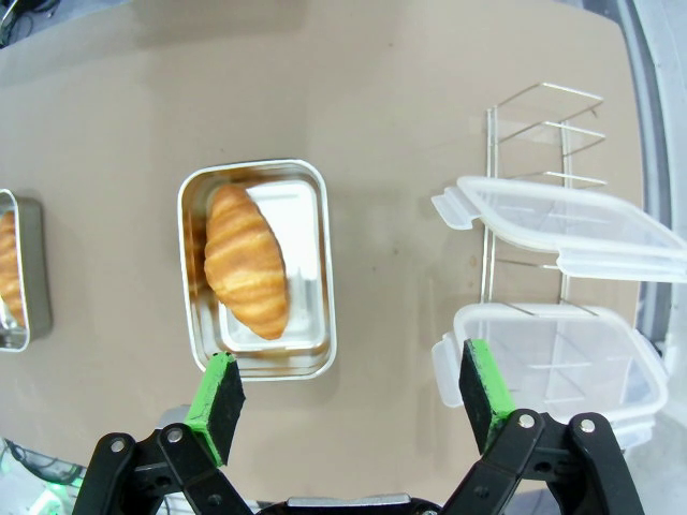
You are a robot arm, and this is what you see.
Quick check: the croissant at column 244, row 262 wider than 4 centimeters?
yep
